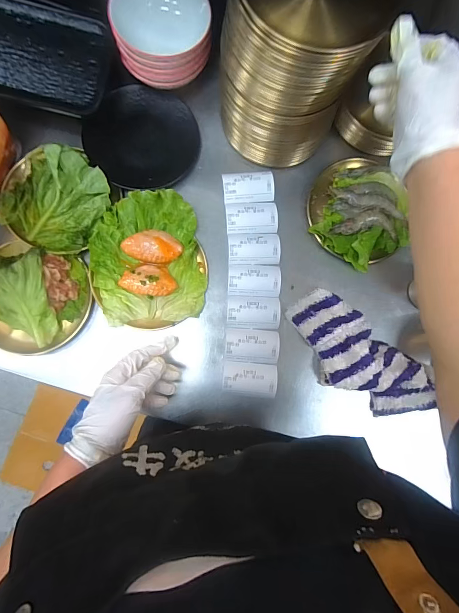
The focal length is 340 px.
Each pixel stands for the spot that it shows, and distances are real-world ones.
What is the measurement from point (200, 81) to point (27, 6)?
9.70 inches

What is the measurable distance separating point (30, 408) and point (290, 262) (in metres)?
1.127

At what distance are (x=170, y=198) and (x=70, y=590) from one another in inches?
16.75

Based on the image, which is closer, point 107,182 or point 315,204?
point 107,182

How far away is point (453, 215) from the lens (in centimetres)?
28.9

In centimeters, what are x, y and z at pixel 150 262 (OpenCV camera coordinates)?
(-11.6, -6.5, 49.4)

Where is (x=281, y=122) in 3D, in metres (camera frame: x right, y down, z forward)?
(0.073, -0.257, 0.471)

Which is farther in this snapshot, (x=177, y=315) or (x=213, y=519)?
(x=177, y=315)

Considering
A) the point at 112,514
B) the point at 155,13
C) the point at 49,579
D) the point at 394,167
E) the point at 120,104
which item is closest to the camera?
the point at 49,579

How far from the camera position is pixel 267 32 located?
0.358 meters

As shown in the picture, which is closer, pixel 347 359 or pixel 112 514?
pixel 112 514

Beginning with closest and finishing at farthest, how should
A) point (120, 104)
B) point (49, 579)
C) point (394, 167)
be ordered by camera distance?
1. point (49, 579)
2. point (394, 167)
3. point (120, 104)

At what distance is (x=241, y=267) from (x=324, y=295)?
0.438 feet

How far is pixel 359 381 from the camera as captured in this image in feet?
1.562

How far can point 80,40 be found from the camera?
1.490 feet

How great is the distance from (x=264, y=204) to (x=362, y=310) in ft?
0.729

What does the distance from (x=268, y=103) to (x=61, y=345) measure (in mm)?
436

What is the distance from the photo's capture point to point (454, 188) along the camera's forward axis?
0.288 metres

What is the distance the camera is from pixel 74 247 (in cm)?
48.1

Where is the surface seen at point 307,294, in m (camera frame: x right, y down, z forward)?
(0.118, -0.018, 0.517)

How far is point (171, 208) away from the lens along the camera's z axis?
48.4cm

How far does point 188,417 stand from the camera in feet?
1.620

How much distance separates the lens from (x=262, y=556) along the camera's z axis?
0.575ft
